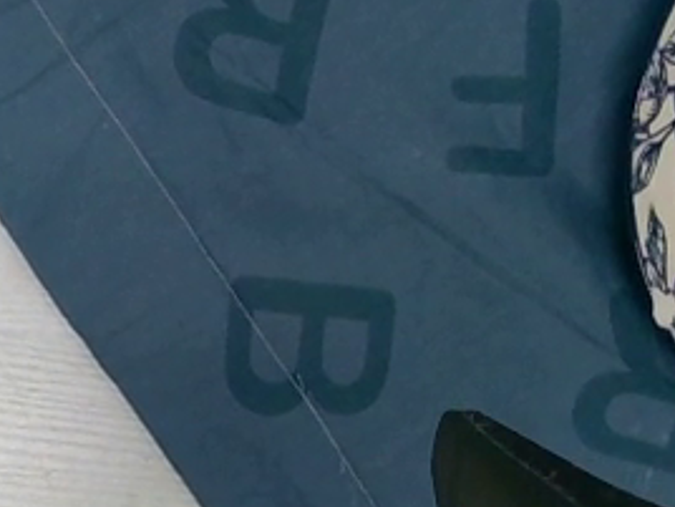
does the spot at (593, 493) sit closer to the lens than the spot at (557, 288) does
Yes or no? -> yes
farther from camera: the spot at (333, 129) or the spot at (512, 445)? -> the spot at (333, 129)
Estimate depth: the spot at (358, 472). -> 13.2 inches
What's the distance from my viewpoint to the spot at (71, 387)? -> 12.6 inches
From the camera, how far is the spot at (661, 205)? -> 12.9 inches
